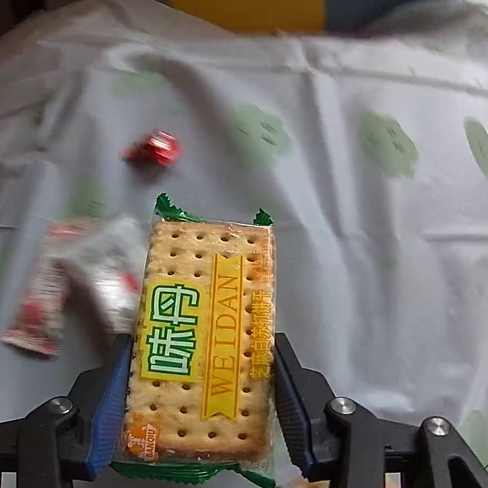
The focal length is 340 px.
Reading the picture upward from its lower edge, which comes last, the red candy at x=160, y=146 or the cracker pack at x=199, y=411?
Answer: the red candy
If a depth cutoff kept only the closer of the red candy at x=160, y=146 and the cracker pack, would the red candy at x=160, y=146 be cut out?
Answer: yes
